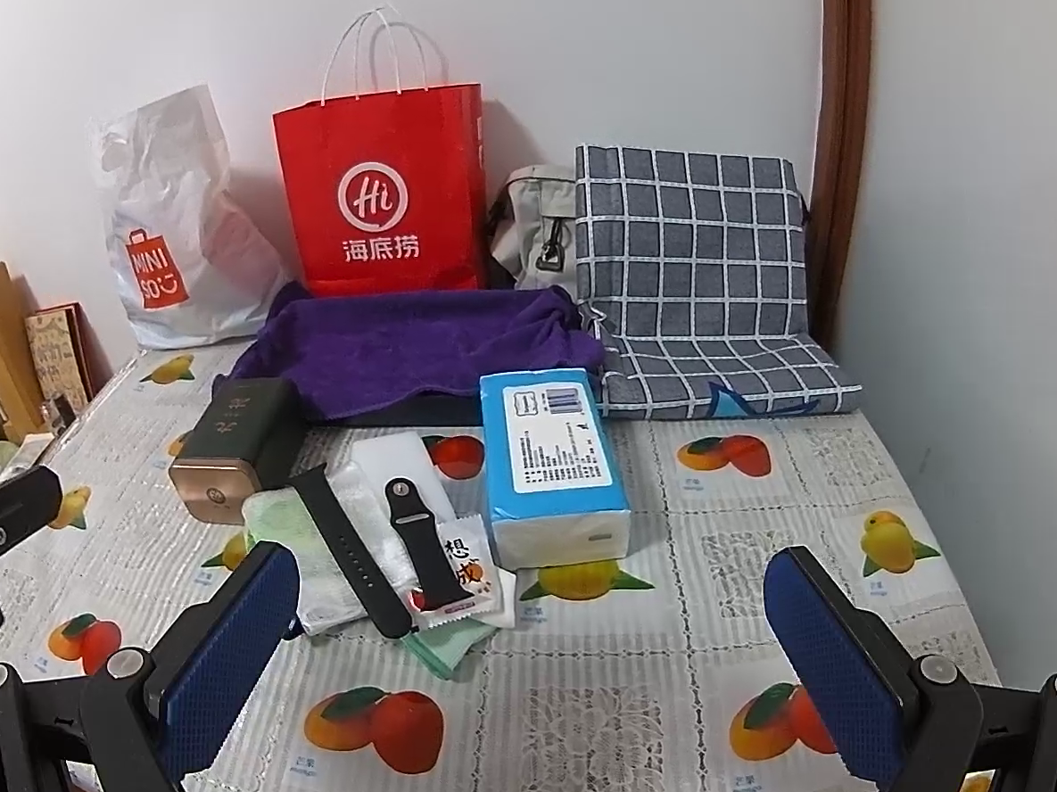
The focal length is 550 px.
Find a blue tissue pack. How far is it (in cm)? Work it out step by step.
Pixel: (553, 466)
Edge pixels: (483, 473), (616, 462)
Apparent size = √((616 - 483)² + (473 - 462)²) = 133 px
Physical size ≈ 9.0 cm
Distance from the camera = focal length × physical size / apparent size = 550 × 9.0 / 133 = 37.2 cm
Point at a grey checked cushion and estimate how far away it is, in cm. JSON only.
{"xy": [700, 283], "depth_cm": 57.7}
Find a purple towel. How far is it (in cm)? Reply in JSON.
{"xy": [424, 341], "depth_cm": 61.4}
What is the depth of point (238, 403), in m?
0.422
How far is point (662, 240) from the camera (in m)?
0.560
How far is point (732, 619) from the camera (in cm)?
31.9
